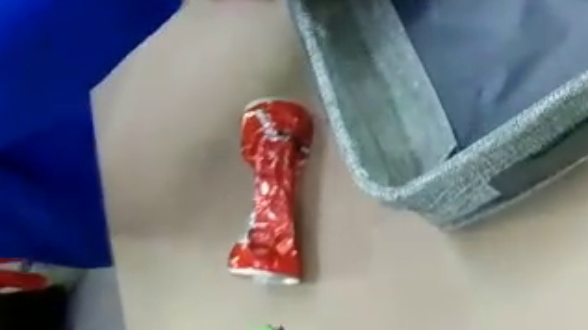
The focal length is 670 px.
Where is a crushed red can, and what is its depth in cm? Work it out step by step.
Position in the image: (277, 125)
Edge pixels: (264, 280), (279, 101)
Size in pixels = sqrt((279 - 264)^2 + (280 - 101)^2) = 180 px
Actual size: about 12.4 cm
Depth = focal length * actual size / size in pixels = 670 * 12.4 / 180 = 46.2 cm
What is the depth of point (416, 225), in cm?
40.9
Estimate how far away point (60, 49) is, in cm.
38.5
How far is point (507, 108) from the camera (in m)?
0.384
